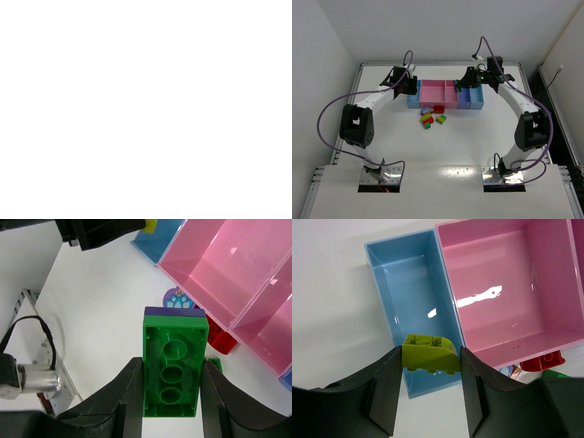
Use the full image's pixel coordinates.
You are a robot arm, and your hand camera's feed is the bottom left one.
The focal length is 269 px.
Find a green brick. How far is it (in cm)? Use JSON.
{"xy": [173, 359], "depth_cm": 13.2}
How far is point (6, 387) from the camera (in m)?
0.528
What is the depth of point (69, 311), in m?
0.649
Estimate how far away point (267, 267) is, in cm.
35.2
